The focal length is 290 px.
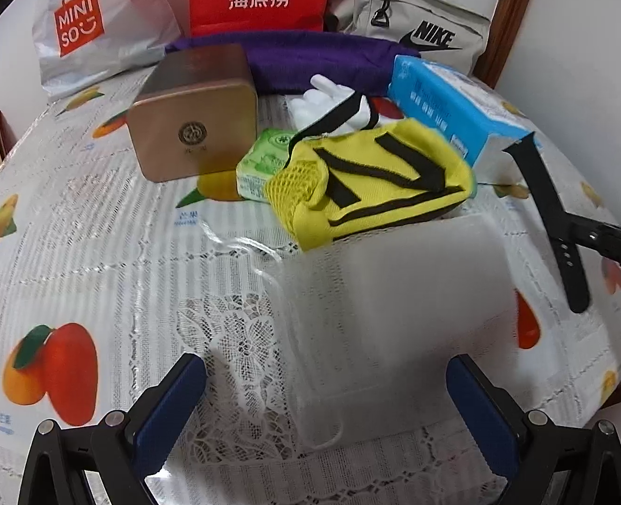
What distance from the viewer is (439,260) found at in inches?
4.14

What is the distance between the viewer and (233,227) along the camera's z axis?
6.18 inches

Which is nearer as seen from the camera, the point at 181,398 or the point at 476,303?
the point at 181,398

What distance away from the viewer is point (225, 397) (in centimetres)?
10.5

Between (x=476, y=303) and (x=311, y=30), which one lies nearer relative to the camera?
(x=476, y=303)

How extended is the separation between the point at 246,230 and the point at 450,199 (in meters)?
0.107

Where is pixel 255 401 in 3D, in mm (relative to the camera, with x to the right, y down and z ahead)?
(-23, 60, 105)

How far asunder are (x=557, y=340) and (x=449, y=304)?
4.59 inches

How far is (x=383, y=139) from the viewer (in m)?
0.152

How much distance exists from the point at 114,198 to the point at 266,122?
0.455 ft

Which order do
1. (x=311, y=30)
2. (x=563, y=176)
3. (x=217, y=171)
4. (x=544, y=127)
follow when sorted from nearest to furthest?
(x=217, y=171) < (x=563, y=176) < (x=311, y=30) < (x=544, y=127)

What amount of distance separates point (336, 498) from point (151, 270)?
13.9cm

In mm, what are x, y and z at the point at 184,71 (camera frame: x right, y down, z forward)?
(-86, -124, 154)

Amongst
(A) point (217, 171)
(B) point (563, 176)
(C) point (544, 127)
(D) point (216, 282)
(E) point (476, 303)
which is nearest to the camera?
(E) point (476, 303)

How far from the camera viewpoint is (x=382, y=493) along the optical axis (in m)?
0.084

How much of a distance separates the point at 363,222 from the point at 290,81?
0.214 meters

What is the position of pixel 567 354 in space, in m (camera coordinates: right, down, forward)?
(0.172, 0.065, 0.126)

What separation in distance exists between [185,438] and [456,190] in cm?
16.8

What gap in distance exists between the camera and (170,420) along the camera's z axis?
7.3 cm

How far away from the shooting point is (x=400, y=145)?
0.487 ft

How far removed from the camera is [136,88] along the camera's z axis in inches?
11.00

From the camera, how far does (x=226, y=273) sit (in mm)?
140

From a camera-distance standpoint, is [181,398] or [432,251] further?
[432,251]
